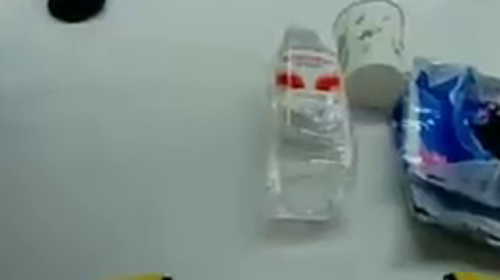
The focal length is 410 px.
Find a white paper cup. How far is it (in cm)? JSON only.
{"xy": [368, 32], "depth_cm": 34.9}
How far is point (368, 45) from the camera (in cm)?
34.0
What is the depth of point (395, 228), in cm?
27.1
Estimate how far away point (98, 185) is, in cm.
23.7
